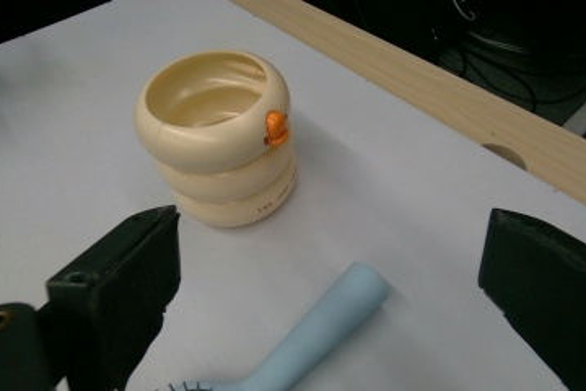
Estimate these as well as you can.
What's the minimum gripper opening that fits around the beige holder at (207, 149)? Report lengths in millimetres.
~89 mm
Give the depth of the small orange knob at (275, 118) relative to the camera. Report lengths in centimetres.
~21.3 cm
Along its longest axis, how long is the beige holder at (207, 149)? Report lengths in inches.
~4.9 in
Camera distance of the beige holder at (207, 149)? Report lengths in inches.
~8.2 in
